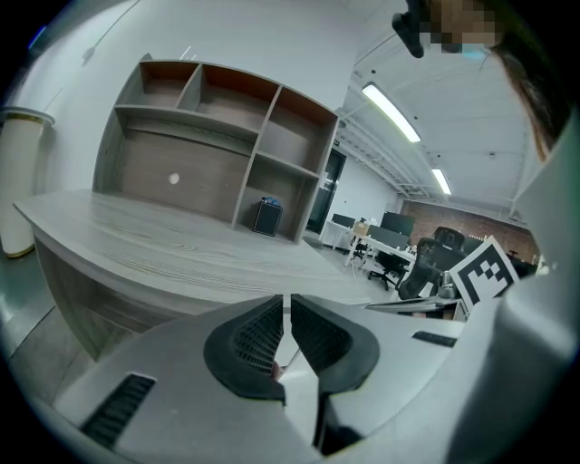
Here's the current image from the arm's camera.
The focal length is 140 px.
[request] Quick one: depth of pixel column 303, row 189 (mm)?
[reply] 593mm
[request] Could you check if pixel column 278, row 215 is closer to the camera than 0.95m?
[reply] Yes
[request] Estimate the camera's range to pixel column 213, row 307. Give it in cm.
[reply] 14.7cm
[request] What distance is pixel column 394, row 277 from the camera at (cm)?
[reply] 248.1cm
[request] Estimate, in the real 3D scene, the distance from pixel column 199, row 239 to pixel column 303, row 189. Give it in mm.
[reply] 455mm
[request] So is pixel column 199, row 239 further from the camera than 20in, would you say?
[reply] No
